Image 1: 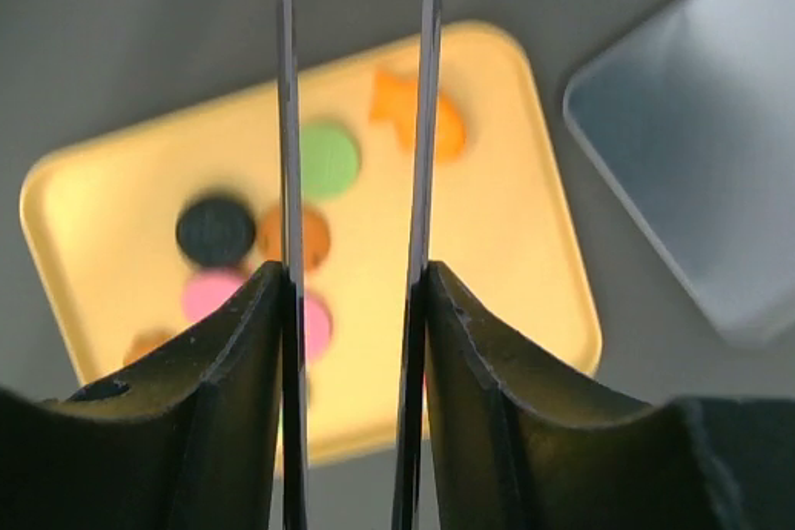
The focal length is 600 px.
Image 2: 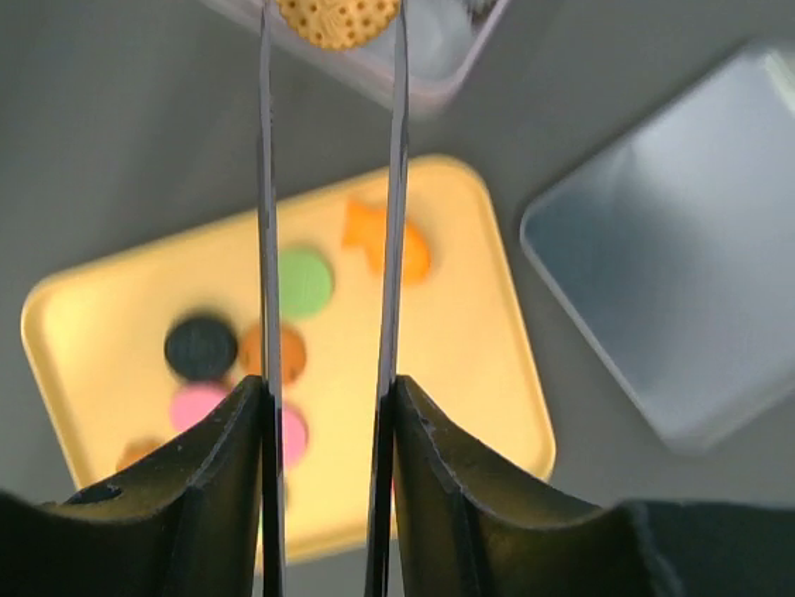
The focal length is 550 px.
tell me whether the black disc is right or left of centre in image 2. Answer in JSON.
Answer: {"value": "left"}
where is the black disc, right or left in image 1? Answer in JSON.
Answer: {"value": "left"}
